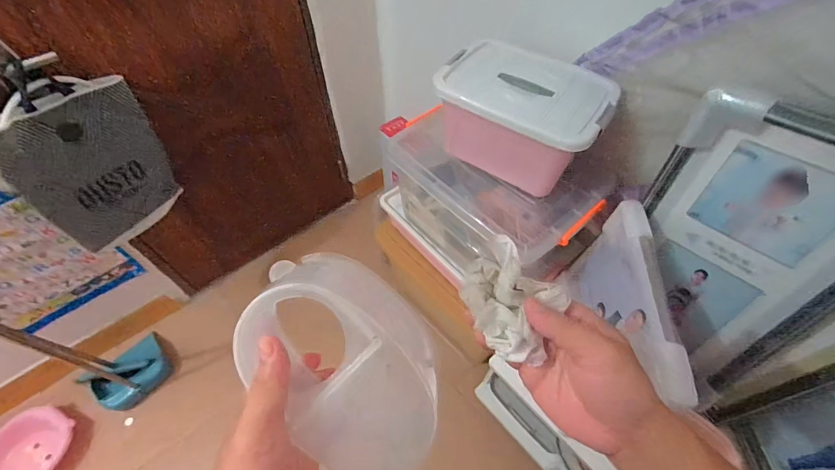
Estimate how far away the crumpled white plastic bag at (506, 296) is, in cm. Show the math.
Opposite edges: (462, 280), (546, 356)
True size ≈ 8.7 cm
Size in the image = √((546 - 462)² + (356 - 280)²) = 113 px
Focal length ≈ 360 px
Depth = focal length × true size / size in the image = 360 × 8.7 / 113 = 27.7 cm
